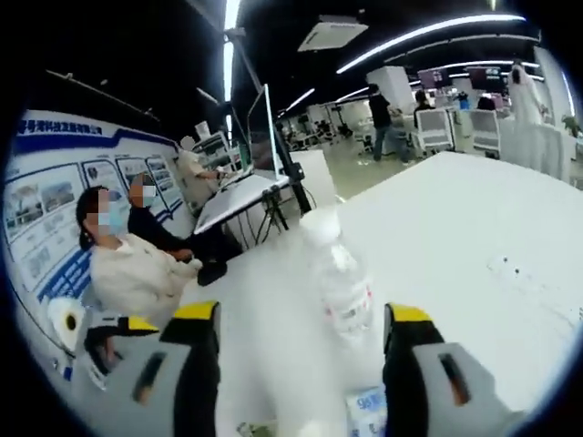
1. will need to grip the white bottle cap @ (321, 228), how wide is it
roughly 3.0 centimeters
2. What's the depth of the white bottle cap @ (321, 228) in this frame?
roughly 14.4 centimeters
